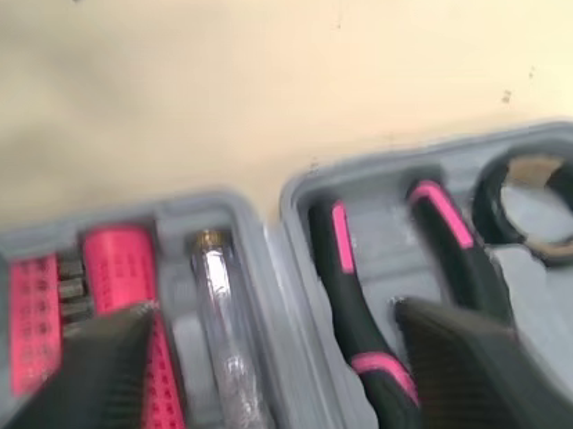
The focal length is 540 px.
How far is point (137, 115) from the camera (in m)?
0.236
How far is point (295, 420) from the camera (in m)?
0.153
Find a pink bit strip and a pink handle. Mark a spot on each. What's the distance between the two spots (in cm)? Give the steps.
Pink bit strip: pixel (426, 188), depth ≈ 18.9 cm
Pink handle: pixel (118, 253), depth ≈ 18.3 cm
Offset across the image ≈ 10.9 cm
Depth offset = 18.9 - 18.3 = 0.6 cm
Total distance = √(offset across the image² + depth offset²) = √(10.9² + 0.6²) = 10.9 cm
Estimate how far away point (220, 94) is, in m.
0.239
